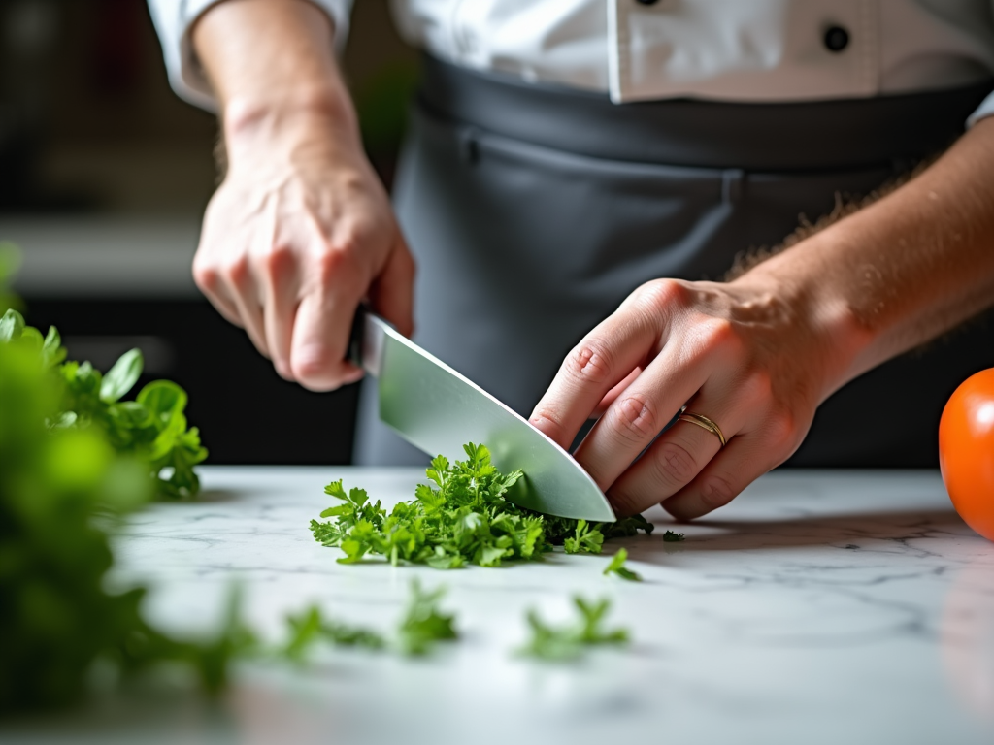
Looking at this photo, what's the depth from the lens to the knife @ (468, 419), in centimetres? 77.4 centimetres.
